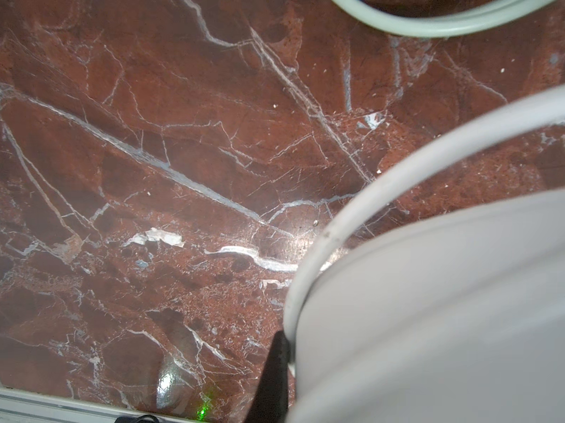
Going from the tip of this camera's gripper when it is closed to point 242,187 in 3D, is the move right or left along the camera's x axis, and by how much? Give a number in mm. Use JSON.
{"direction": "left", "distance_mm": 34}

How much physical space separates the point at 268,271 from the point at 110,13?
0.195 m

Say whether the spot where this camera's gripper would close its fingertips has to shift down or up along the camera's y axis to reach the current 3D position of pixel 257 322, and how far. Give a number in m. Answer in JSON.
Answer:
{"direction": "down", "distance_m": 0.048}

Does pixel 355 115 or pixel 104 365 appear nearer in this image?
pixel 355 115

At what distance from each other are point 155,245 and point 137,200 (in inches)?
1.52

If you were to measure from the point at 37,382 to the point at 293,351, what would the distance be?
1.293 feet

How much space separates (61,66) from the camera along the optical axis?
0.167m

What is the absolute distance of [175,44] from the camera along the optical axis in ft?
0.502

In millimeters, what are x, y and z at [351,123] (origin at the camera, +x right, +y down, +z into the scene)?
(46, -55, 156)

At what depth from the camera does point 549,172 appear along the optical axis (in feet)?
0.493

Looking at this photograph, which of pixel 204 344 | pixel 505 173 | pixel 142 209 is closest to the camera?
pixel 505 173

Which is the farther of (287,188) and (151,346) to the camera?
(151,346)

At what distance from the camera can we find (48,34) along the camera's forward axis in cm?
16.1

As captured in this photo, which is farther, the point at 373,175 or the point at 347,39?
the point at 373,175

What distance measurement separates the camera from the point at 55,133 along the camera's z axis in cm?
18.5

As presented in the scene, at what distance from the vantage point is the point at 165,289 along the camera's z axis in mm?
227

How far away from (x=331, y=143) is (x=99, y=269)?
23.2 centimetres

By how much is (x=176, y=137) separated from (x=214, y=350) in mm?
198

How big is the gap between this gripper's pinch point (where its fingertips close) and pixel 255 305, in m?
0.134

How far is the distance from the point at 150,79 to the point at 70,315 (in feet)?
0.785

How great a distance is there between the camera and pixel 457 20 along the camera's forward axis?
100 mm

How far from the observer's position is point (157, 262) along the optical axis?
21.7 centimetres

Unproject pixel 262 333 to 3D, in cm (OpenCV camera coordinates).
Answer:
(-1.9, 11.1, 23.3)

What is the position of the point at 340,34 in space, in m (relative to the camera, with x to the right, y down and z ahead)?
(0.035, -0.099, 0.139)

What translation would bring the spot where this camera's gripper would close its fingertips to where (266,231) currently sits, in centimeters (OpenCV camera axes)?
(-1.7, -3.6, 9.8)

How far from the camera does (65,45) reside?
162 mm

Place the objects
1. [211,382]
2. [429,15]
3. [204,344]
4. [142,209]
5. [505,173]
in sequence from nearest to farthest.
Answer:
[429,15] → [505,173] → [142,209] → [204,344] → [211,382]
